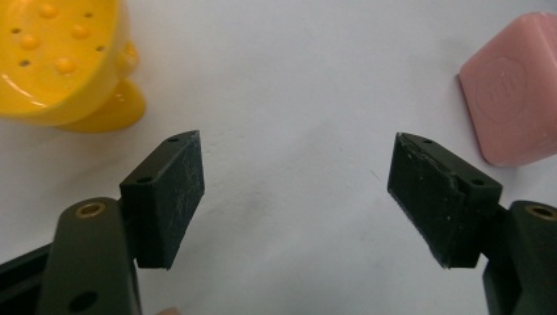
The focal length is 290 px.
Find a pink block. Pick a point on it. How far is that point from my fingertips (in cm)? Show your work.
Where the fingertips would meet: at (291, 145), depth ≈ 10.8 cm
Pink block: at (507, 75), depth ≈ 16.3 cm
Forward = object depth − fingertip depth = 16.3 − 10.8 = 5.5 cm
Right of the fingertips ≈ 12.7 cm
Down from the fingertips ≈ -4.3 cm
Distance = √(forward² + right² + down²) = √(5.5² + 12.7² + (-4.3)²) = 14.5 cm
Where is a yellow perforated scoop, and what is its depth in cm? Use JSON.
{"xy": [68, 55], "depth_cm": 13.4}
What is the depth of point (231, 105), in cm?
16.5
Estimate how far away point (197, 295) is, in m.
0.124
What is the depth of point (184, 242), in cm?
13.2
